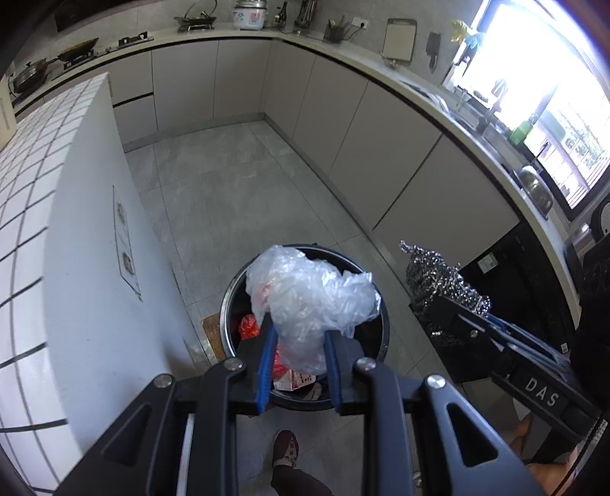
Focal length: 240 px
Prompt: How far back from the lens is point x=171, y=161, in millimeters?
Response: approximately 1300 millimeters

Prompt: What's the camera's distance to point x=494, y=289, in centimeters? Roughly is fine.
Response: approximately 67 centimeters

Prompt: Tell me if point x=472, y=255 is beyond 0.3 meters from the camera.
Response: yep

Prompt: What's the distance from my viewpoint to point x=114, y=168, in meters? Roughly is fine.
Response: approximately 0.31 meters

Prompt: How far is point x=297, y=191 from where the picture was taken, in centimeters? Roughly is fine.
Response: approximately 139 centimeters

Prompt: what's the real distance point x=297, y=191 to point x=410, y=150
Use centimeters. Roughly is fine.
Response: approximately 74 centimeters

